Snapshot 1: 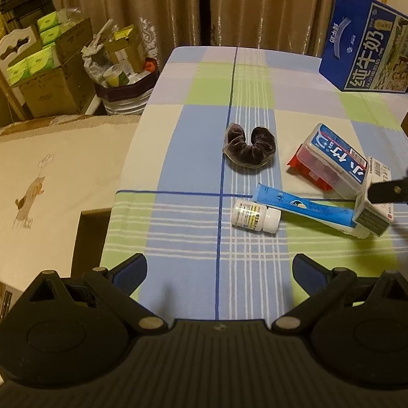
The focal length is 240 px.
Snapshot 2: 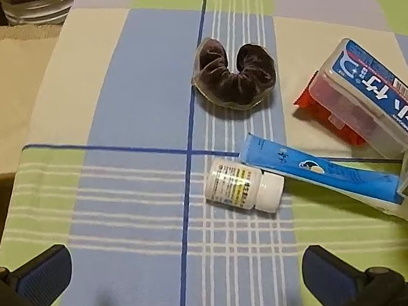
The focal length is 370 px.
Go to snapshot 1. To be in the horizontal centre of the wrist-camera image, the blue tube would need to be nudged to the left.
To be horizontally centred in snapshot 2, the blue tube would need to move left.
